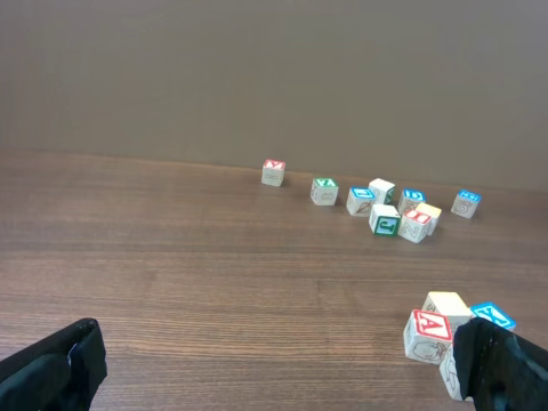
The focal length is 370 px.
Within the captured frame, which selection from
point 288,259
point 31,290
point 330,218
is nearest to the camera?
point 31,290

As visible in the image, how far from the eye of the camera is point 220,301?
343 millimetres

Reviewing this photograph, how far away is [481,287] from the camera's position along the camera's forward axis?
15.70 inches

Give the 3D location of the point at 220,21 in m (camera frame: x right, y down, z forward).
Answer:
(-0.075, -0.261, 0.526)

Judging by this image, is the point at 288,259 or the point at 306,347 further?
the point at 288,259

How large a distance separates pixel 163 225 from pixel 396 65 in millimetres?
413

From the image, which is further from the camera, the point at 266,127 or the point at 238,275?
the point at 266,127

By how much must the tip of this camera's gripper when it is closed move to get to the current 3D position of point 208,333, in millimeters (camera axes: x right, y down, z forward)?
(-57, 73, 214)

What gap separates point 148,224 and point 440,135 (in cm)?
48.2

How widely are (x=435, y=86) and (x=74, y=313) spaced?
569 millimetres

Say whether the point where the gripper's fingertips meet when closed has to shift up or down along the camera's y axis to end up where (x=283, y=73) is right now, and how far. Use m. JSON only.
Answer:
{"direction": "up", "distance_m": 0.233}

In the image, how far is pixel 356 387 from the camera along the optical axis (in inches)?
10.93

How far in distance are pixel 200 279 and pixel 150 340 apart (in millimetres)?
84

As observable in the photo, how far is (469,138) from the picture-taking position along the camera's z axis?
0.62 m

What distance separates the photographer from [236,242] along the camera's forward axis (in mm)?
429

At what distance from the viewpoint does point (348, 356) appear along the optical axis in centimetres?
30.2

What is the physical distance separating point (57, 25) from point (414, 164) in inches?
23.14

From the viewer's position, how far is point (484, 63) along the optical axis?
0.56m

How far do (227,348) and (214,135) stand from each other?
385 mm

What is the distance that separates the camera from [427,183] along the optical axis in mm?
648

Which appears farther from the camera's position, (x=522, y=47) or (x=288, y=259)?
(x=522, y=47)

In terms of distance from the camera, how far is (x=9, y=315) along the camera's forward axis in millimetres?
307

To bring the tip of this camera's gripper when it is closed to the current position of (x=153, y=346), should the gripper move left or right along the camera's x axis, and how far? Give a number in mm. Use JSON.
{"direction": "left", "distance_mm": 97}

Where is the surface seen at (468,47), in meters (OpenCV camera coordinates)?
(0.296, -0.240, 0.548)

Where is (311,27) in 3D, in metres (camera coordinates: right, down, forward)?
(0.054, -0.256, 0.532)

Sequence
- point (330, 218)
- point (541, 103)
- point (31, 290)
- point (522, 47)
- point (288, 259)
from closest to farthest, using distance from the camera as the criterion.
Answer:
point (31, 290)
point (288, 259)
point (330, 218)
point (522, 47)
point (541, 103)

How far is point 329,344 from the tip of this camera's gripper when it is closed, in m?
0.24
